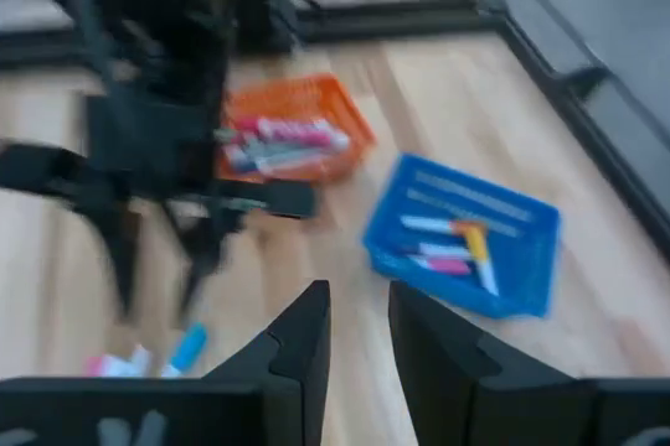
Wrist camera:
### Should the jaws be shifted right to match up with the blue marker at (189, 351)? (yes/no)
no

### State whether the blue tray at (432, 191) appears left or right of the gripper.
Aligning the TCP with the blue tray at (432, 191) requires a shift to the right.

### How far ahead of your fingertips is the blue marker at (189, 351), counting only the way the gripper faces in millimeters? Roughly is fine.
Only counting the approach direction, the blue marker at (189, 351) is forward of the fingertip plane by 169 millimeters.

